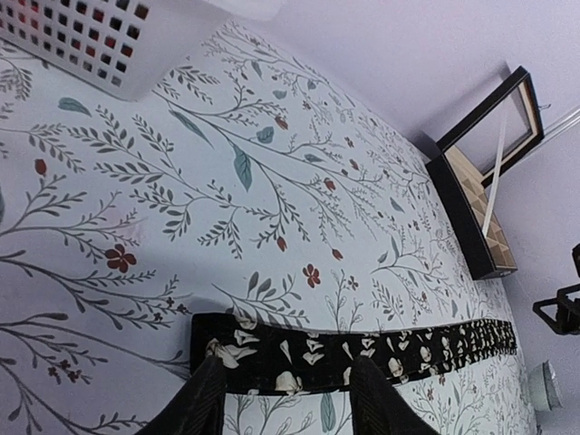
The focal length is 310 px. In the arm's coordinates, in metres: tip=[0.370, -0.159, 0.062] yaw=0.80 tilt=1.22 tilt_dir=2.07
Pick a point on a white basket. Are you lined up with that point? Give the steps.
White basket: pixel (120, 45)
Where the gripper would land, going straight down: (209, 381)
Gap right in the picture ≈ -0.104 m
Gap up in the picture ≈ 0.127 m
Picture right, in the arm's axes = (cos(yaw), sin(yaw)) = (cos(0.80), sin(0.80)) = (0.697, 0.717)
Picture up, in the arm's axes = (-sin(yaw), cos(yaw)) = (-0.717, 0.697)
Move = gap right × picture right + gap up × picture up = -0.104 × (0.697, 0.717) + 0.127 × (-0.717, 0.697) = (-0.164, 0.014) m
New position = tip + move = (0.370, -0.159) + (-0.164, 0.014) = (0.206, -0.145) m
Distance to move = √((-0.164)² + 0.014²) = 0.165 m
Lined up (within 0.02 m)? 0.165 ≥ 0.02, so no
